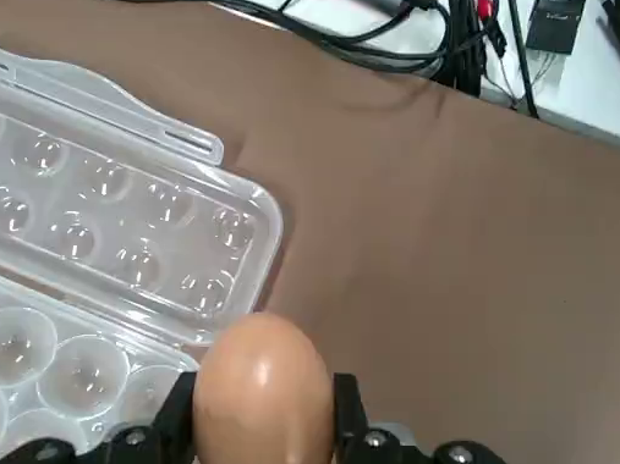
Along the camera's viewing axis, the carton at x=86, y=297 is 29.9 centimetres out.
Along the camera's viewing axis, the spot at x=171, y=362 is 29.6 centimetres out.
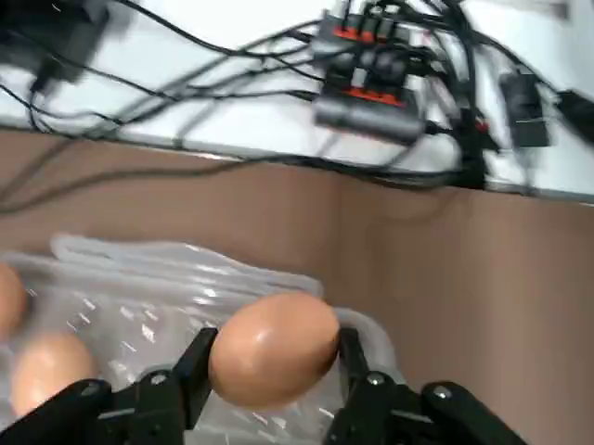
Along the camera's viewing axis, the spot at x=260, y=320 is 13.3 centimetres out.
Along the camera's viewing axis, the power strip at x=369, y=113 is 31.2 centimetres out.
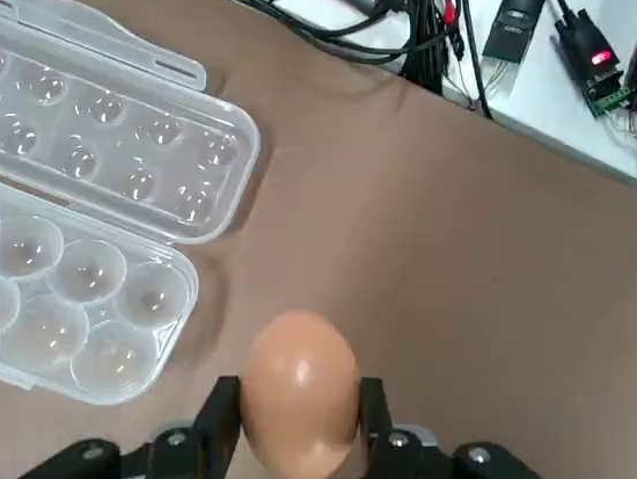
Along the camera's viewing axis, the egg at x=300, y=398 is 14.1 centimetres out.
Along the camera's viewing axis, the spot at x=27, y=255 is 32.4 centimetres out.
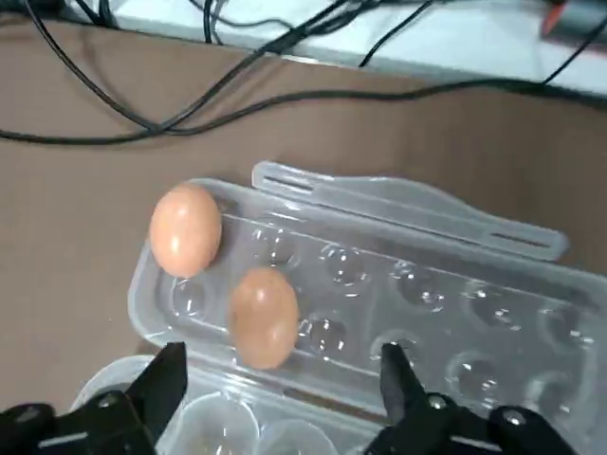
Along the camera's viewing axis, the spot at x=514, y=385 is 22.1 centimetres out.
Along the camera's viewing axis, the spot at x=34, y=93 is 28.3 centimetres out.
